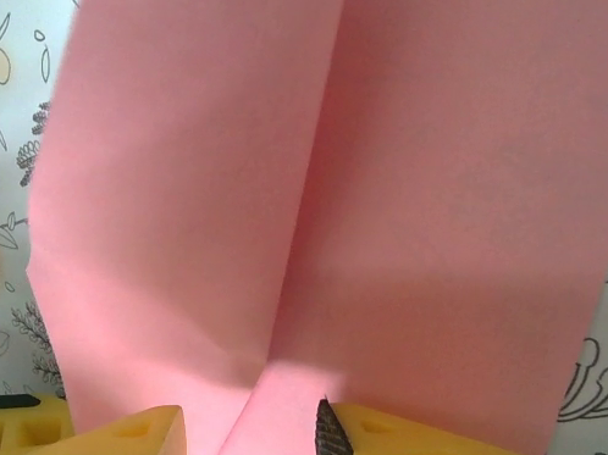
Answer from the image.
depth at the pink sheet at pixel (463, 192) (cm) = 7.5
gripper aim correction toward the pink sheet at pixel (463, 192) (cm) = 3.3 to the right and 4.7 up
